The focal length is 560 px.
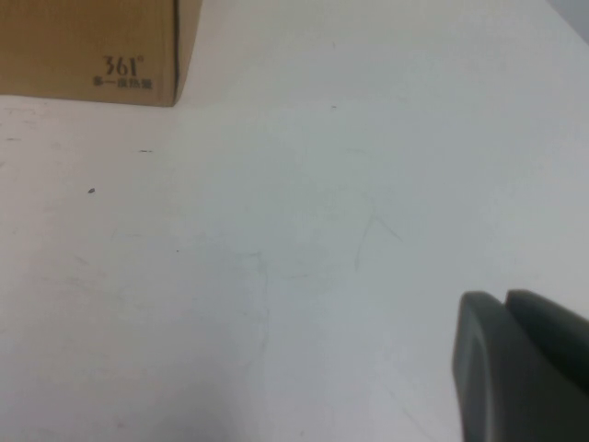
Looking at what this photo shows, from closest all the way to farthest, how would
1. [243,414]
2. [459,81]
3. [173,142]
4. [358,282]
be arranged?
[243,414], [358,282], [173,142], [459,81]

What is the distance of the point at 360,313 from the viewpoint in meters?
0.276

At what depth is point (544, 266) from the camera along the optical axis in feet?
1.021

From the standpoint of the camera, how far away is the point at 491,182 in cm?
36.1

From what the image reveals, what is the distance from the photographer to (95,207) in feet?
1.020

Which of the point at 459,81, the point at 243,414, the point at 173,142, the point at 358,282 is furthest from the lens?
the point at 459,81

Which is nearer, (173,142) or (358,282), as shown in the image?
(358,282)

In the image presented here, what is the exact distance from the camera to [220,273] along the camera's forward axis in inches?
11.23

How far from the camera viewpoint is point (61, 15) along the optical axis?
13.48 inches

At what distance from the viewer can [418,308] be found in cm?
28.1

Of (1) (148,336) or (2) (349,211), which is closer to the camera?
(1) (148,336)

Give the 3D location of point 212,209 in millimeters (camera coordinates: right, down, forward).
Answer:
(-46, -13, 319)

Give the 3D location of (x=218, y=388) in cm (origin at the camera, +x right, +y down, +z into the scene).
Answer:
(-3.2, 6.6, 24.0)

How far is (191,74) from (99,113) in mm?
83

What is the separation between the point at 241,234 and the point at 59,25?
0.177 meters

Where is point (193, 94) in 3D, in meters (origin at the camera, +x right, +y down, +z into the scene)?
(-0.071, -0.100, 0.403)

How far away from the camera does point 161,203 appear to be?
0.318m

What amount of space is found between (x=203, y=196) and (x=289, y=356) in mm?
117

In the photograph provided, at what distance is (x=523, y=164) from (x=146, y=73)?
257 mm

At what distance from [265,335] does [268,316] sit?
11mm

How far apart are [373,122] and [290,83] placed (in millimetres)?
74

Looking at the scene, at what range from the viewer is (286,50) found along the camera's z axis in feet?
1.518
